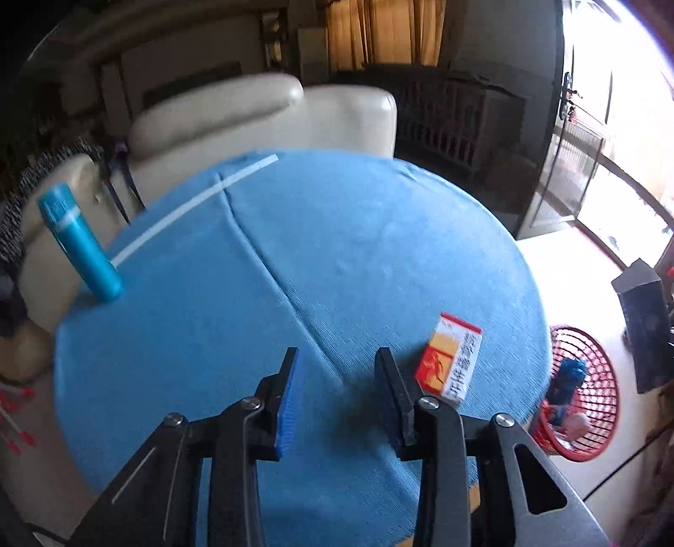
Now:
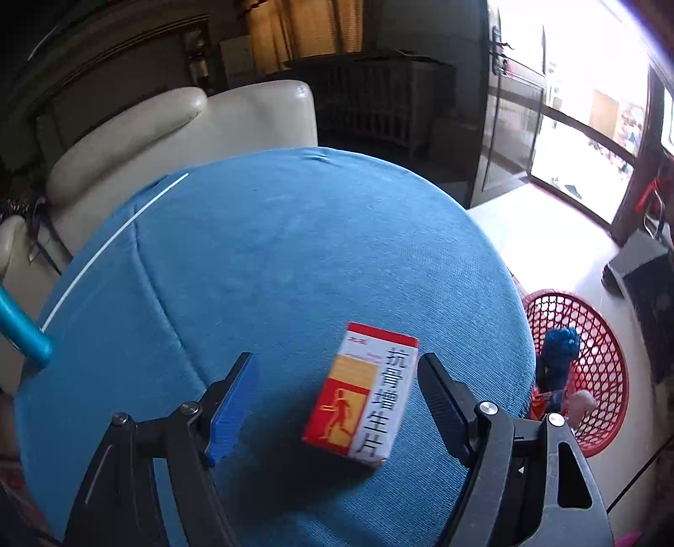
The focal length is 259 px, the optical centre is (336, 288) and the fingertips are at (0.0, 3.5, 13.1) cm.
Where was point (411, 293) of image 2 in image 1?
[476, 302]
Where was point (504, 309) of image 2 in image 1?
[536, 327]
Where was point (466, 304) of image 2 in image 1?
[511, 318]
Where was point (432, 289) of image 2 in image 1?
[490, 302]
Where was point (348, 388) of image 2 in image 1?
[441, 353]
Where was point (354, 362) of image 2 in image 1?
[444, 337]
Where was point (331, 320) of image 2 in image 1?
[421, 311]
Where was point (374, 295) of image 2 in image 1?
[450, 298]
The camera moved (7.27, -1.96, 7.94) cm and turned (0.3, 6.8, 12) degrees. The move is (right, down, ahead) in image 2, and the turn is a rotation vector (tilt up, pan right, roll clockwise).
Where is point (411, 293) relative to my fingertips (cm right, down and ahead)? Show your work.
Same point in image 1: (476, 302)
Lens distortion: too large to triangulate
Depth by eye ≈ 24.0 cm
Right of the camera ≈ 7.2 cm
Down from the camera ≈ 0.4 cm
From the fingertips = (right, down, depth) - fingertips = (7.2, 0.4, 24.0) - (0.0, 3.5, 13.1) = (7.2, -3.1, 10.9) cm
Between the fingers? no
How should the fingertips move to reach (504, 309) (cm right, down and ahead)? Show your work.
Same point in image 1: (536, 327)
Lens distortion: too large to triangulate
Depth by eye ≈ 21.6 cm
Right of the camera ≈ 16.6 cm
Down from the camera ≈ 2.0 cm
From the fingertips = (right, down, depth) - fingertips = (16.6, 2.0, 21.6) - (0.0, 3.5, 13.1) = (16.6, -1.5, 8.5) cm
Between the fingers? no
